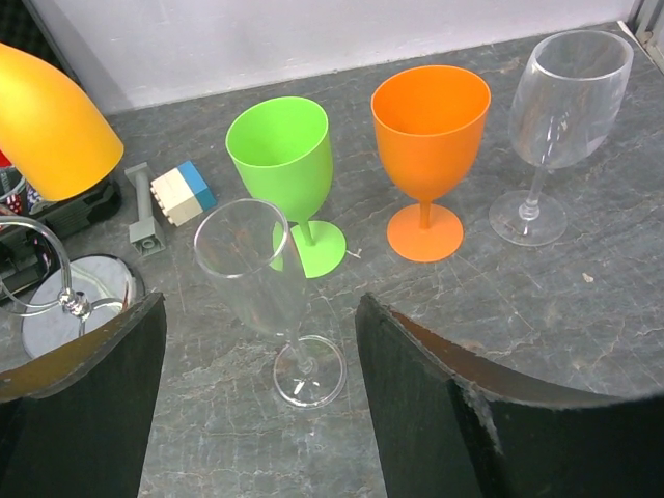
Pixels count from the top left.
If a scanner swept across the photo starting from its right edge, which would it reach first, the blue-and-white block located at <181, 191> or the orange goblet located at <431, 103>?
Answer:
the orange goblet
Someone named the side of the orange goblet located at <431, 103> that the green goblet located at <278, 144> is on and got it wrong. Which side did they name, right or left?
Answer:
right
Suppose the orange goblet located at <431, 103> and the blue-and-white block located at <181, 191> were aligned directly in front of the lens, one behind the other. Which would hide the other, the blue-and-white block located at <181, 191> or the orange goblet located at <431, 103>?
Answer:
the orange goblet
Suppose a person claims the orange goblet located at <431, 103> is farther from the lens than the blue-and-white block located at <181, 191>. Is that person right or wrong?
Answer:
wrong
